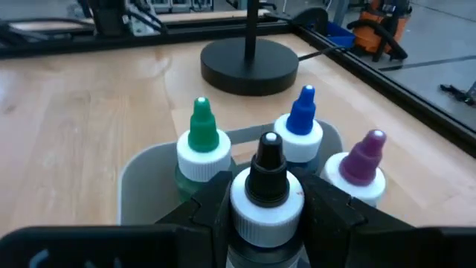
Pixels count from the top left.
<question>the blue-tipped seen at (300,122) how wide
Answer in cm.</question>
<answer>1 cm.</answer>
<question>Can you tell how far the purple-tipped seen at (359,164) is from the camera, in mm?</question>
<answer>99 mm.</answer>
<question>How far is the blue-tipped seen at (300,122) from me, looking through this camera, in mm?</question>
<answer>122 mm.</answer>
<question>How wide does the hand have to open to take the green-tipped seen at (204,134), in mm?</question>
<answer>11 mm.</answer>
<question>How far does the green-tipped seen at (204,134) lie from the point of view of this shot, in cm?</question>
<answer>10 cm.</answer>
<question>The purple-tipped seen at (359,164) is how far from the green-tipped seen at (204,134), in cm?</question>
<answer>7 cm.</answer>
